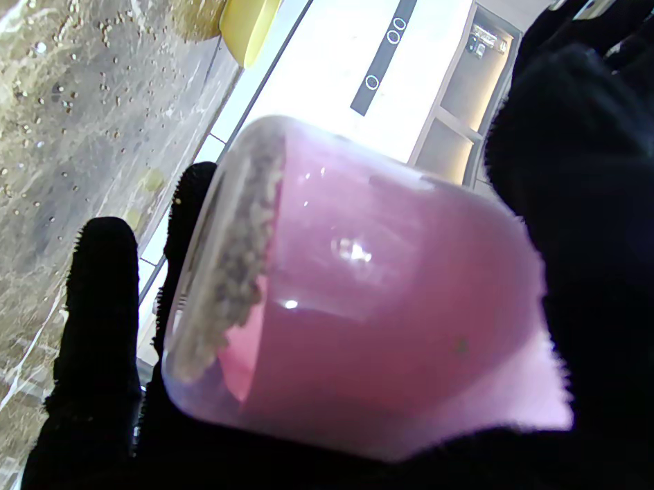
Query: What distance separates the point at (14, 149) from the camera? Use metres. Just the number.
Result: 0.150
Query: how much further back is the point at (10, 223) compared to the point at (9, 48)
Use metres. Just the number.
Result: 0.047
Query: How far is the point at (224, 53) from where the picture was taken? Use metres. Just the number.
Result: 0.424
